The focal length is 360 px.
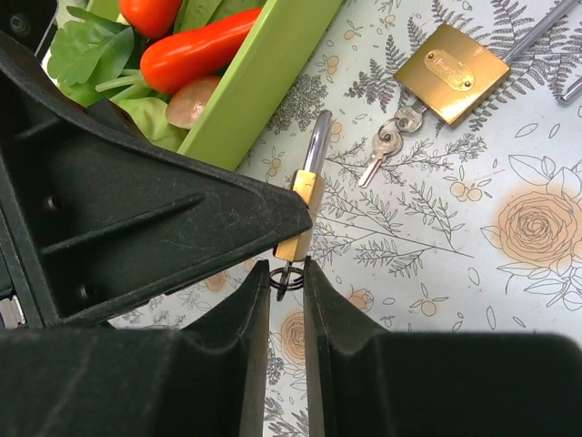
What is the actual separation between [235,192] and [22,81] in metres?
0.07

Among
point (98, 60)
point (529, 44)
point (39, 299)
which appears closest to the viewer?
point (39, 299)

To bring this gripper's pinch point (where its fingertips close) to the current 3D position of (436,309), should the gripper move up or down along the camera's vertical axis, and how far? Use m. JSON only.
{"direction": "down", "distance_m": 0.035}

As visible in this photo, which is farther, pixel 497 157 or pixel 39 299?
pixel 497 157

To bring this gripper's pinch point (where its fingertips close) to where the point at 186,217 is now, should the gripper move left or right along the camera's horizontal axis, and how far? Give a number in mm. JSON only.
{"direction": "left", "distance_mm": 32}

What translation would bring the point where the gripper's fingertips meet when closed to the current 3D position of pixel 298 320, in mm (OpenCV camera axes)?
(7, 56, 125)

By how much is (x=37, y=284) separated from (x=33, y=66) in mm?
73

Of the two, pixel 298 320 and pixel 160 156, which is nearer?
pixel 160 156

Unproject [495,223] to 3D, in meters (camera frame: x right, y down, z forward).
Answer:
(0.120, 0.001, 0.209)

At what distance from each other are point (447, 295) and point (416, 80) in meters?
0.14

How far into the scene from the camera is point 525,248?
0.653 feet

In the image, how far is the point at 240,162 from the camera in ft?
1.10

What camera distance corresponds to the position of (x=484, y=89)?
0.21 m

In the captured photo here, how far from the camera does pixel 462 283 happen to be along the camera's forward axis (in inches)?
8.44

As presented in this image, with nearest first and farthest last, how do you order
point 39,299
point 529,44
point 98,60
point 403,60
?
1. point 39,299
2. point 529,44
3. point 403,60
4. point 98,60

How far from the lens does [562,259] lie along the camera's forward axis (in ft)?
0.62

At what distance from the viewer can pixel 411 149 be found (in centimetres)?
24.5

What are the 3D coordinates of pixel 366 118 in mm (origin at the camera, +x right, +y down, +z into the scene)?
(57, -78, 268)

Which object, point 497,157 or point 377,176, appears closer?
point 497,157

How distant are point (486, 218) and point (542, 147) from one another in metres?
0.05

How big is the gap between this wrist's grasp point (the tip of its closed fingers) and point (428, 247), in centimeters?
12.0

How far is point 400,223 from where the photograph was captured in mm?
242

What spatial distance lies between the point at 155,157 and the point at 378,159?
0.18 meters

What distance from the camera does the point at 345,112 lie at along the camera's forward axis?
0.28 meters

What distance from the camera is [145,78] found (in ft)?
1.00

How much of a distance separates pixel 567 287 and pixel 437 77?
0.14m

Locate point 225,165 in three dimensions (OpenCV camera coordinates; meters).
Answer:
(-0.056, -0.049, 0.308)
